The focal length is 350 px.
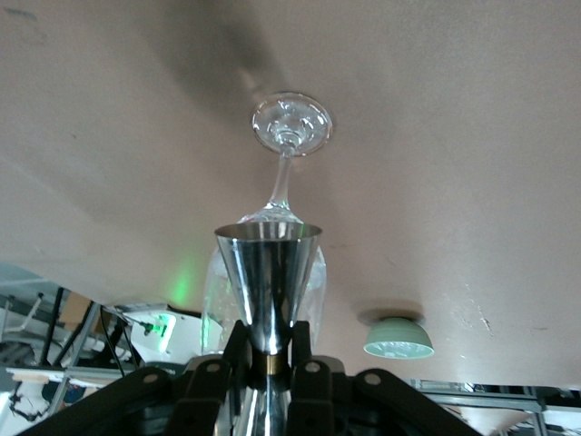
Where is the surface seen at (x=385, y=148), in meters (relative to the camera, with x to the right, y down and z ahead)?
(0.082, -0.066, 0.314)

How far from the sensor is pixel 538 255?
44.4 centimetres

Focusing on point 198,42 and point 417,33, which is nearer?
point 417,33

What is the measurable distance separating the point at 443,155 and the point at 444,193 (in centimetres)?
5.6

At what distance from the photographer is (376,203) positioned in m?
0.385

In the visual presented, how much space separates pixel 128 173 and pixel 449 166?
1.086 feet

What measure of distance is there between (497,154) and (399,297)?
35.5 cm

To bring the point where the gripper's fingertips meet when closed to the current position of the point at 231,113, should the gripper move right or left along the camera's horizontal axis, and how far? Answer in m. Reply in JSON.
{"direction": "left", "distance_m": 0.042}

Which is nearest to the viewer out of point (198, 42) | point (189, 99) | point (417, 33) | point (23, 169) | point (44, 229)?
point (417, 33)

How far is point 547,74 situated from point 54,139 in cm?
42.7

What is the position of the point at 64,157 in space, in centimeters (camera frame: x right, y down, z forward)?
(-24.2, -6.8, 37.0)

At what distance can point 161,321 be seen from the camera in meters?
0.790

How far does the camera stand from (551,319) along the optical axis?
62.5 cm

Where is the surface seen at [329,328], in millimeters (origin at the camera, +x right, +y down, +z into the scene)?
(82, 244, 806)

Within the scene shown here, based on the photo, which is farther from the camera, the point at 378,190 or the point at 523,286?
the point at 523,286

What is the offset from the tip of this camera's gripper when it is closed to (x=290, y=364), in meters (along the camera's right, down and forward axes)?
(0.009, -0.007, -0.029)

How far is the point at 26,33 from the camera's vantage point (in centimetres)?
25.3

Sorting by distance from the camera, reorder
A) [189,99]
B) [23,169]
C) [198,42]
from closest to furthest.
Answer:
[198,42], [189,99], [23,169]

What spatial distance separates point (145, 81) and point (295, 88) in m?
0.119

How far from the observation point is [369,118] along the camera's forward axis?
28.7 centimetres

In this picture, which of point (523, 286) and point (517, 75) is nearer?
point (517, 75)

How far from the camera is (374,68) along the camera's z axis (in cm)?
25.0

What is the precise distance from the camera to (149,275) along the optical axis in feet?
2.101

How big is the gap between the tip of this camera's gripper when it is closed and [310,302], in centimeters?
8.7

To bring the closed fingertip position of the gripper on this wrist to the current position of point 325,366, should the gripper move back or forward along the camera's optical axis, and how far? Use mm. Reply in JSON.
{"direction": "back", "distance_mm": 45}

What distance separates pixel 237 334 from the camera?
146 millimetres

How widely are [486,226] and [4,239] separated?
0.706 meters
